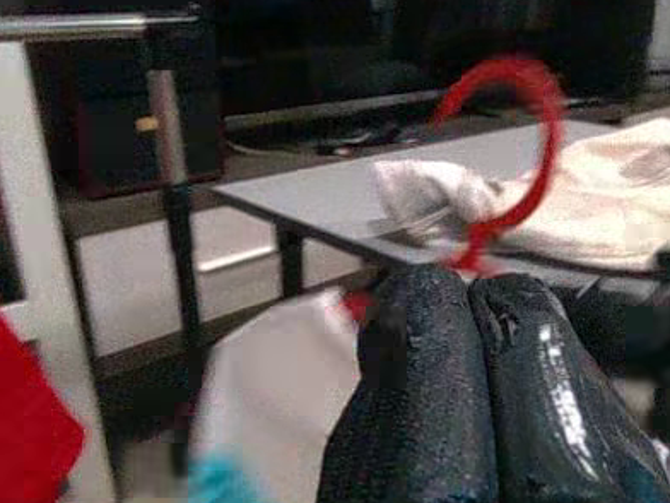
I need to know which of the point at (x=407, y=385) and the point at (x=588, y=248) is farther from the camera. the point at (x=588, y=248)
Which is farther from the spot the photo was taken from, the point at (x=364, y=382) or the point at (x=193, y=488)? the point at (x=193, y=488)
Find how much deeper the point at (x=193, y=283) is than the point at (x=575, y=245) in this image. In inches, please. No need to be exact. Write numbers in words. nine inches
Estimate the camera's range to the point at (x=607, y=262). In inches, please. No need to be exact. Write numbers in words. twenty-one inches
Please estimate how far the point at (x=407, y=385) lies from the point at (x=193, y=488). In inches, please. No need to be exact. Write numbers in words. thirteen inches
